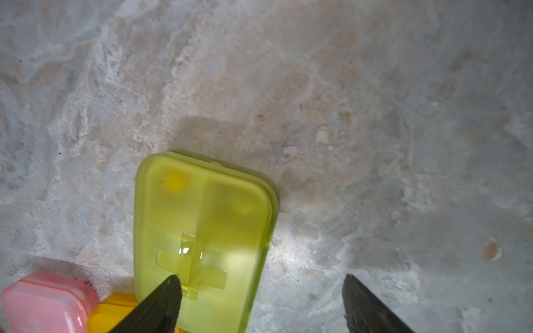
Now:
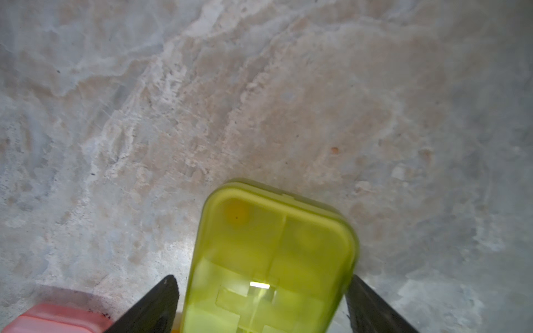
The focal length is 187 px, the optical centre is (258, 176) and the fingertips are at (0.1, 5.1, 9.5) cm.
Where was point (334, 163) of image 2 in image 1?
[261, 130]
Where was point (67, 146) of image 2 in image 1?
[36, 129]
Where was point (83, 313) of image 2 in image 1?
[69, 281]
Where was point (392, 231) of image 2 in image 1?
[324, 196]
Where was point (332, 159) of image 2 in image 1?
[259, 126]
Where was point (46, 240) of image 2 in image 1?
[32, 215]
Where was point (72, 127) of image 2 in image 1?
[38, 111]
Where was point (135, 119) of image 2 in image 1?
[87, 100]
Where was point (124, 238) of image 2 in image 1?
[93, 211]
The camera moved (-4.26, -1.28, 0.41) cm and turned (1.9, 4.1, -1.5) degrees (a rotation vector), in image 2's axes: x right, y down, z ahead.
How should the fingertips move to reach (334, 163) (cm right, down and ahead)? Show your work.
Same point in image 1: (261, 130)
Lens distortion: small
Without the rotation = (261, 130) rotated by (-1.9, -4.1, 1.5) degrees = (249, 136)
Parallax in x = 249 − 334 = -85 px
Pixels from centre = 249 − 258 = -9 px
Depth = (focal length × move right − pixels from centre × move ahead) ÷ parallax = (187 × (-4.26) − (-9) × 0.41) ÷ (-85) = (-796.62 − (-3.69)) ÷ (-85) = -792.93 ÷ (-85) = 9.3 cm
Right of the camera = (x − centre x) × depth ÷ focal length = (334 − 258) × 9.3 ÷ 187 = 3.8 cm
Down from the camera = (y − centre y) × depth ÷ focal length = (163 − 176) × 9.3 ÷ 187 = -0.6 cm
From the fingertips = (right, down, depth) − fingertips = (3.8, -0.6, 9.3) − (0.1, 5.1, 9.5) = (3.7, -5.7, -0.2) cm
Would closing now pinch that exact spot? no
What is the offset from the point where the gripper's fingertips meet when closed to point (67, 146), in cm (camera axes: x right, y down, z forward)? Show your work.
Same point in image 1: (36, 129)
Lens distortion: small
Without the rotation = (36, 129) rotated by (-1.9, -4.1, 1.5) degrees = (4, 125)
Parallax in x = 4 − 67 = -63 px
Pixels from centre = 4 − 258 = -254 px
Depth = (focal length × move right − pixels from centre × move ahead) ÷ parallax = (187 × (-4.26) − (-254) × 0.41) ÷ (-63) = (-796.62 − (-104.14)) ÷ (-63) = -692.48 ÷ (-63) = 11.0 cm
Right of the camera = (x − centre x) × depth ÷ focal length = (67 − 258) × 11.0 ÷ 187 = -11.2 cm
Down from the camera = (y − centre y) × depth ÷ focal length = (146 − 176) × 11.0 ÷ 187 = -1.8 cm
From the fingertips = (right, down, depth) − fingertips = (-11.2, -1.8, 11.0) − (0.1, 5.1, 9.5) = (-11.3, -6.9, 1.5) cm
Would closing now pinch that exact spot? no
